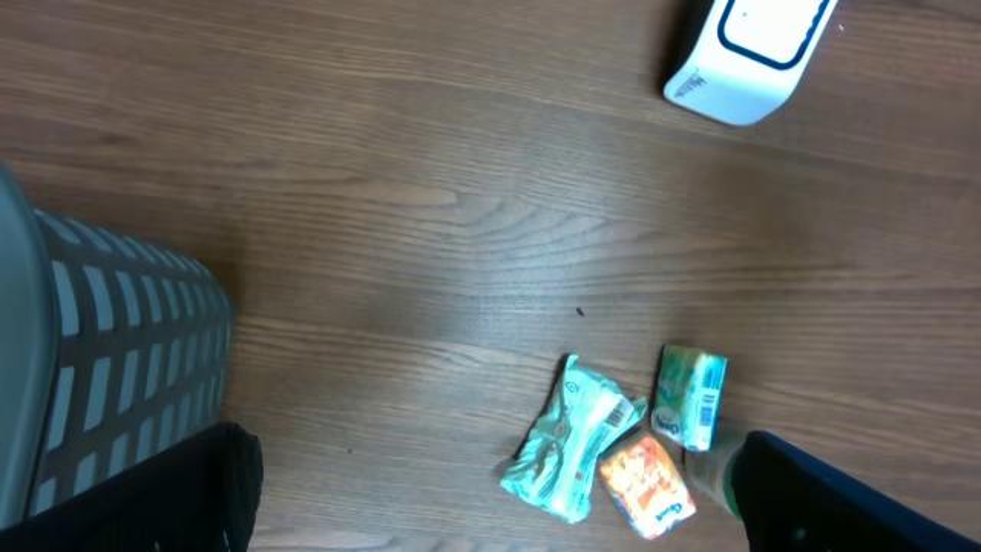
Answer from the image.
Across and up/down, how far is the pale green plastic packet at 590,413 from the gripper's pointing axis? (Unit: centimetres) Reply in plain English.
Move 7.8 centimetres to the right and 19.9 centimetres down.
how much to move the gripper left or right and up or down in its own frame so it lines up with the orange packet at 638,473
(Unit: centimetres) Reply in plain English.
To center the orange packet at 638,473 on the tool axis, the gripper moves 11.9 centimetres to the right and 24.9 centimetres down.
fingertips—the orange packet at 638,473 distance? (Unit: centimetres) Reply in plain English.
About 35.4 centimetres straight-line.
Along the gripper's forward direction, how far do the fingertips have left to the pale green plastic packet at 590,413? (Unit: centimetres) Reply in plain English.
Roughly 23.8 centimetres.
